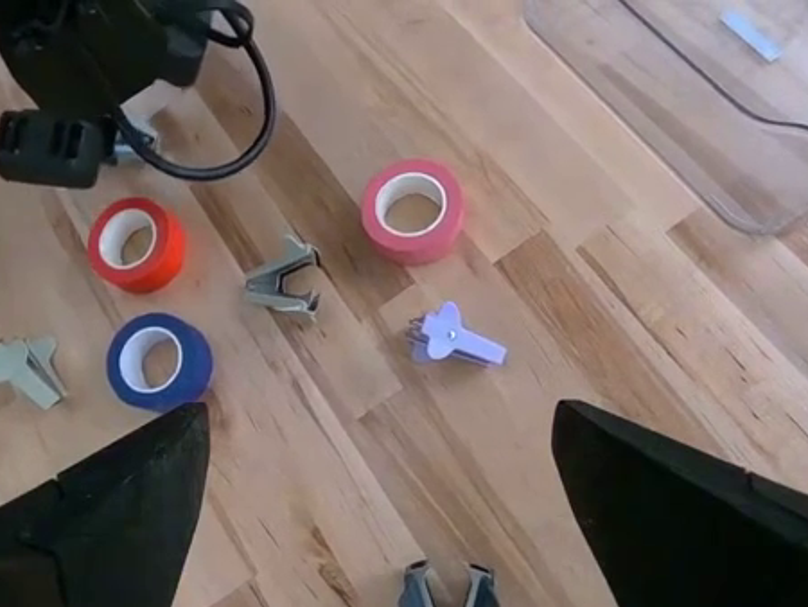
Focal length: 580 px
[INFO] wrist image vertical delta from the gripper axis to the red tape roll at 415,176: up by 1.4 cm
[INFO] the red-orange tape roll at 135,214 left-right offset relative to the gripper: left by 14.8 cm
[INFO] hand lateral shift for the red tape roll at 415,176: right by 3.9 cm
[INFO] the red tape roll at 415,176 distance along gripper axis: 27.7 cm
